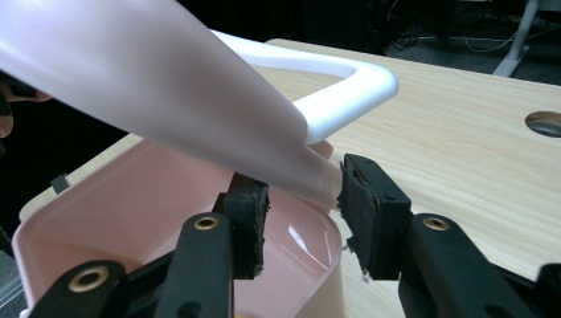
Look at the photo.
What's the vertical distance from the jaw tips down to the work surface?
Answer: 191 mm
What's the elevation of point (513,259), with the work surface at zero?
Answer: 0 mm
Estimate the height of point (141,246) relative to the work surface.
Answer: 26 mm
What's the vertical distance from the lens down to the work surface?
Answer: 275 mm
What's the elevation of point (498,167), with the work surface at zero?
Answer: 0 mm
